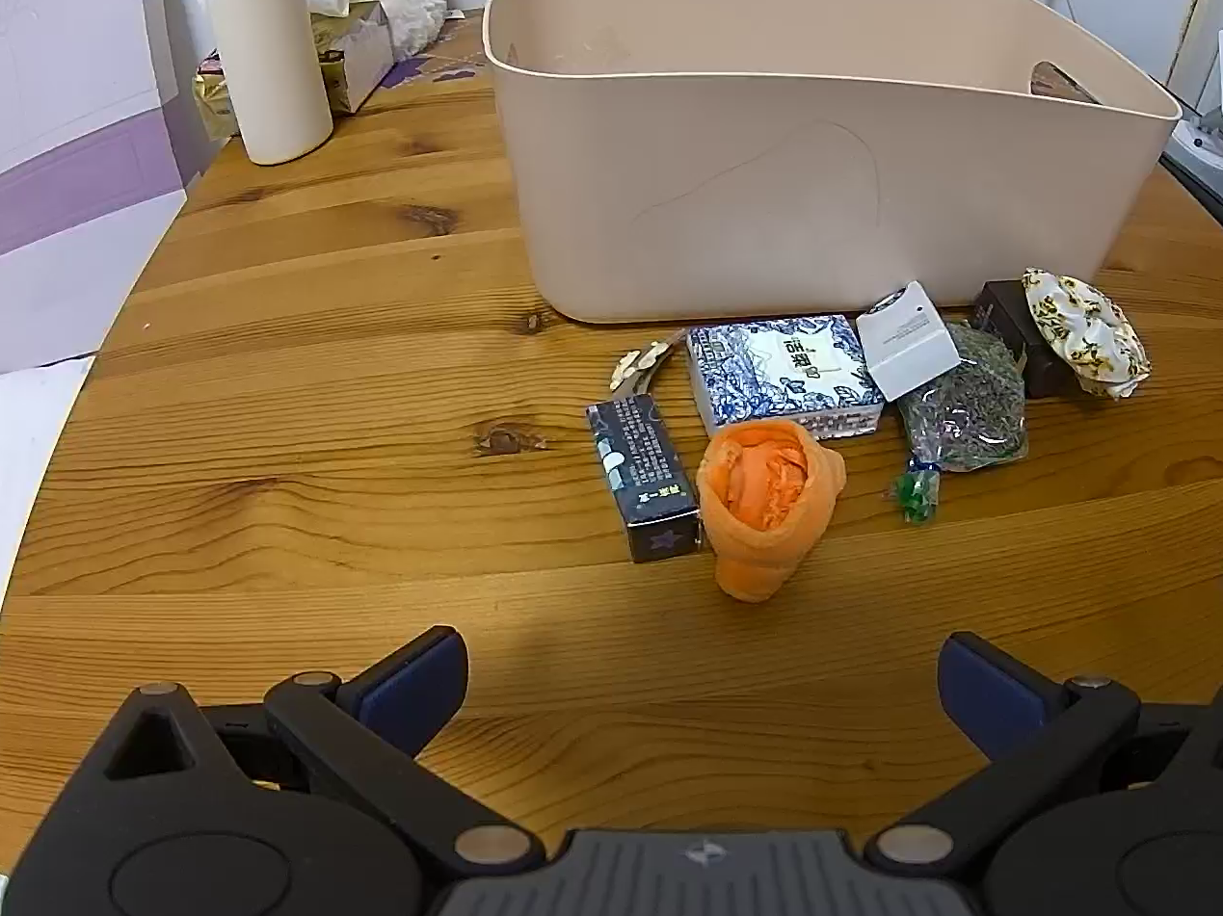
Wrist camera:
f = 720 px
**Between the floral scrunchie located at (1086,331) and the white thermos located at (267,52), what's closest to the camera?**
That would be the floral scrunchie.

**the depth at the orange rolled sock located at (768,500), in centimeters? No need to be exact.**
The orange rolled sock located at (768,500) sits about 22 cm away.

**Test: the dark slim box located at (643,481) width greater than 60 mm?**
No.

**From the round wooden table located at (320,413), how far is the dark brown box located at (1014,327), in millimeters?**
Approximately 278 mm.

